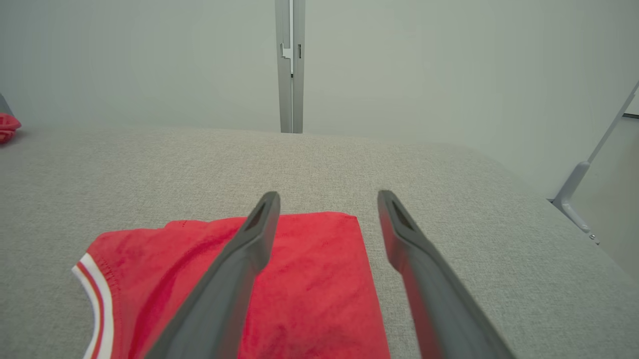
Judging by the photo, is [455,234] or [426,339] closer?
[426,339]

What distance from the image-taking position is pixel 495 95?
2.277ft

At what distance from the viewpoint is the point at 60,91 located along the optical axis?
0.697 m

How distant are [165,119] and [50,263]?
2.087 feet

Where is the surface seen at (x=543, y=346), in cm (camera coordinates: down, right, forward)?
(13.3, 17.8, 18.3)

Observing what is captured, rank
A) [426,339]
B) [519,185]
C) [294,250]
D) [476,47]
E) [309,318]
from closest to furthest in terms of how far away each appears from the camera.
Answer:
[426,339], [309,318], [294,250], [519,185], [476,47]

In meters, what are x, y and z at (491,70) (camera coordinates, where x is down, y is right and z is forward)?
(-0.295, 0.476, 0.657)

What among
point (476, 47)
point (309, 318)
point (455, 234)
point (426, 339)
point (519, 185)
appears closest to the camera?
point (426, 339)

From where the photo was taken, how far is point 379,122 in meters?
0.747

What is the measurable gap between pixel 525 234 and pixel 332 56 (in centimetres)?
57.7

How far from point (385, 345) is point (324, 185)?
0.195 meters

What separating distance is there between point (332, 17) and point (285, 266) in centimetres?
62.3

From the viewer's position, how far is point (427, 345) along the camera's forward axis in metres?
0.061

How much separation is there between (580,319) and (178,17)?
34.62 inches

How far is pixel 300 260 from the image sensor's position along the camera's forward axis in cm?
19.5

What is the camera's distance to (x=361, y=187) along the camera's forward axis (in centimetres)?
32.6

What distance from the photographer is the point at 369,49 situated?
0.637 metres

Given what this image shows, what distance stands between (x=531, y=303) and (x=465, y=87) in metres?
0.641

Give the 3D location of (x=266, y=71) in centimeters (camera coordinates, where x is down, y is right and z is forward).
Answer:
(-29.4, -14.3, 67.2)

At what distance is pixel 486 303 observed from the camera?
0.681 ft

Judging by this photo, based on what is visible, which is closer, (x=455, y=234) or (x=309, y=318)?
(x=309, y=318)

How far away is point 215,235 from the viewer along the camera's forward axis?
0.198 meters

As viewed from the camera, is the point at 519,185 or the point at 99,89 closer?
the point at 519,185
